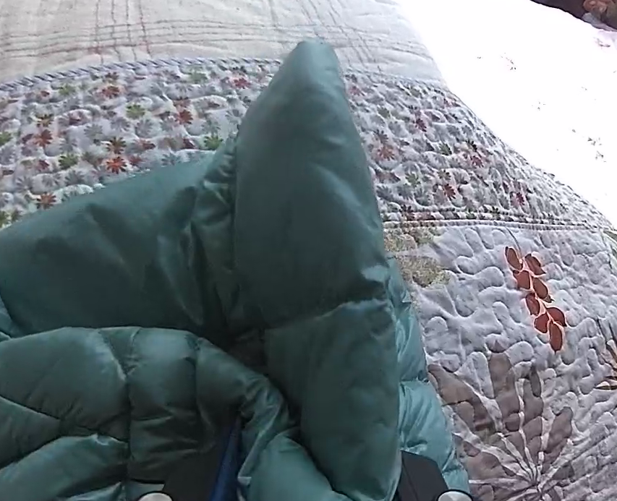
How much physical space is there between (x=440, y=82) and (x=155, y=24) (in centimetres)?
29.8

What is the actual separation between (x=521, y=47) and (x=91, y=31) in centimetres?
124.9

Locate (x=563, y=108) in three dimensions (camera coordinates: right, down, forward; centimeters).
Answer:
(74.7, -44.2, 111.1)

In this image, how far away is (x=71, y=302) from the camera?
5.62 inches

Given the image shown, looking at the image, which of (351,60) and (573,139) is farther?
(573,139)

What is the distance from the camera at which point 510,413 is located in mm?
308

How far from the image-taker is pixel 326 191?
4.52 inches

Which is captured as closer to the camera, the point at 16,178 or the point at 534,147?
the point at 16,178

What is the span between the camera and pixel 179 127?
30.4 centimetres

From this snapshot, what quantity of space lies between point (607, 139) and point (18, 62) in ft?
4.811

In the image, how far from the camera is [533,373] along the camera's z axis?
0.330 m

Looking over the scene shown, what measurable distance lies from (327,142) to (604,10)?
264.0cm

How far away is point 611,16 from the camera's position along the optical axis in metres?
1.825

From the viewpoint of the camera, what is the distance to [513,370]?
12.79 inches

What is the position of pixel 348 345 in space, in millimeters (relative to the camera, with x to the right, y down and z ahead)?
(9, 22, 101)

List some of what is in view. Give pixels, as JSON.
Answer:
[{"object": "teal puffer jacket", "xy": [188, 319]}]

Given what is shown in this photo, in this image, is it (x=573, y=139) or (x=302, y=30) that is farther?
(x=573, y=139)

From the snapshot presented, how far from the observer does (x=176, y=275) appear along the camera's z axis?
0.143 metres
